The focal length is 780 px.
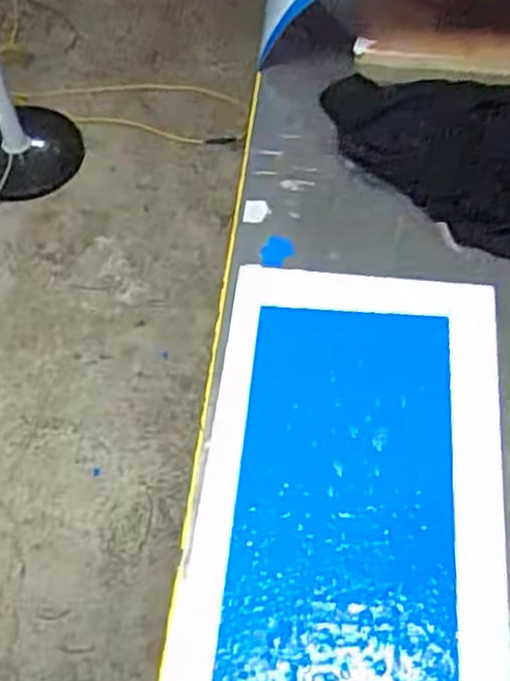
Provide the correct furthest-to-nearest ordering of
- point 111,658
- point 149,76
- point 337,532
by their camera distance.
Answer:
point 149,76 > point 111,658 > point 337,532

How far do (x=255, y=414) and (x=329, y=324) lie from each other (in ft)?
0.302

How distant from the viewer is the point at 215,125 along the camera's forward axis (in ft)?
5.916

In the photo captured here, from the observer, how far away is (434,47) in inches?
29.14

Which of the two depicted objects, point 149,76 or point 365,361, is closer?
point 365,361

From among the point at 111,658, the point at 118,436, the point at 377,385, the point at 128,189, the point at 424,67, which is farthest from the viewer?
the point at 128,189

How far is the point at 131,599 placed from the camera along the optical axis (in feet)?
4.031

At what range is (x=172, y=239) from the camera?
1585 millimetres

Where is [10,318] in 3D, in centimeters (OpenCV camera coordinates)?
(-46.2, -4.1, 151.4)

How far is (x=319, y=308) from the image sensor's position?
0.609 meters

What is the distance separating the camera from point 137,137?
6.016 ft

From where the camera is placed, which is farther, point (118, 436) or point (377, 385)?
point (118, 436)

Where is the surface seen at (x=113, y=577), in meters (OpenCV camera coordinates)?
(-0.224, 0.378, 1.251)

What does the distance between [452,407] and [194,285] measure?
1026 millimetres

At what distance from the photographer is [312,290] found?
0.615m

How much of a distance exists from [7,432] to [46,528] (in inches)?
7.86

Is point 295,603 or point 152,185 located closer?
point 295,603

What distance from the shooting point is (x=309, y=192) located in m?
0.679

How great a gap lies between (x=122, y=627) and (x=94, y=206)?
2.840ft

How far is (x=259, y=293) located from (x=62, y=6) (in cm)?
164.7

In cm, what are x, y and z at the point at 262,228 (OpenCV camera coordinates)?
(0.7, -9.4, 66.1)

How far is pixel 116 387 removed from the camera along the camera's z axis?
56.27 inches

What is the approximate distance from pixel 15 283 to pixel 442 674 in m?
1.287
